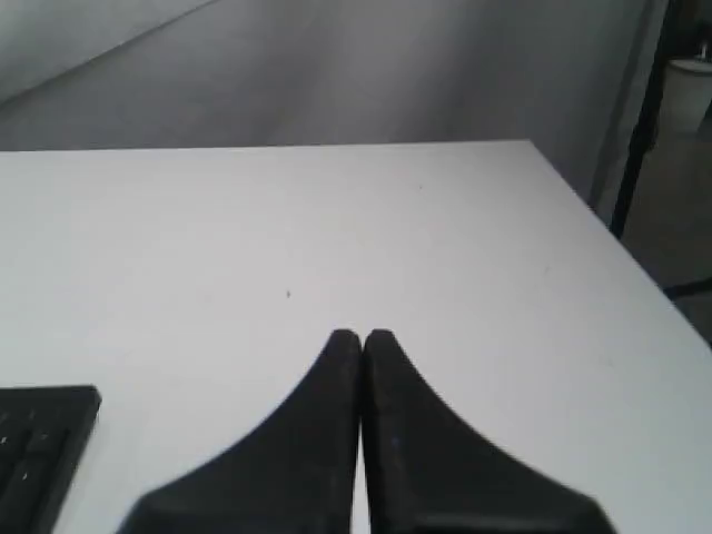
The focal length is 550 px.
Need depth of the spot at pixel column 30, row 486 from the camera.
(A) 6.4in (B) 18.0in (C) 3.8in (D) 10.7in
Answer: D
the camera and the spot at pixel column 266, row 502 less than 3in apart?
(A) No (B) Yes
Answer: B
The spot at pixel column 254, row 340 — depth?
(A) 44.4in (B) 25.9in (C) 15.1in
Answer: C
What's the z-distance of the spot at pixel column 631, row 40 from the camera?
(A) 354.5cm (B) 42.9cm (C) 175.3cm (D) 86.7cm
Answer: D
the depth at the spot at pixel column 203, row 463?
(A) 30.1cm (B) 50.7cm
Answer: A
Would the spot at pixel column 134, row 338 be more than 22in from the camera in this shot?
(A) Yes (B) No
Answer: B
